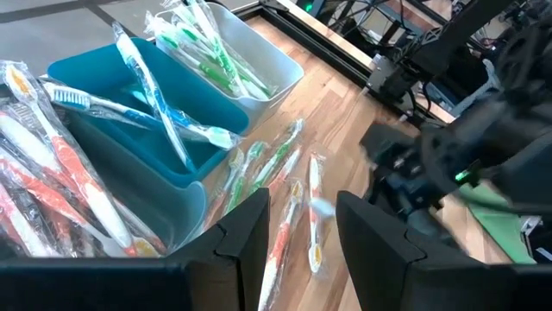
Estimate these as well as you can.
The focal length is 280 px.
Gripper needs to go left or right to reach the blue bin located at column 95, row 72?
left
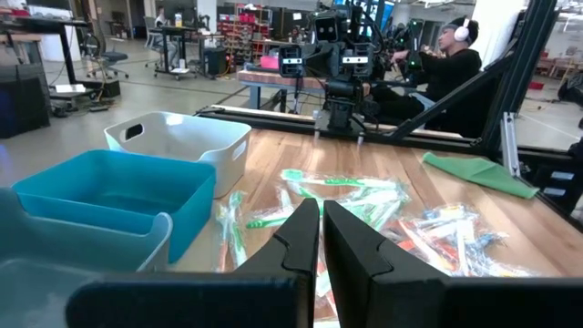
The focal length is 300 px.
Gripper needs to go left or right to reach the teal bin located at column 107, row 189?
left
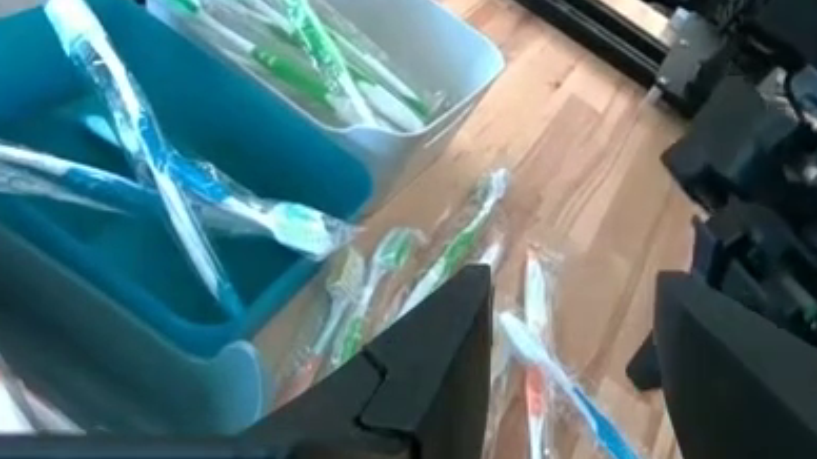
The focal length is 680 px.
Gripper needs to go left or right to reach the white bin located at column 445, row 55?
left
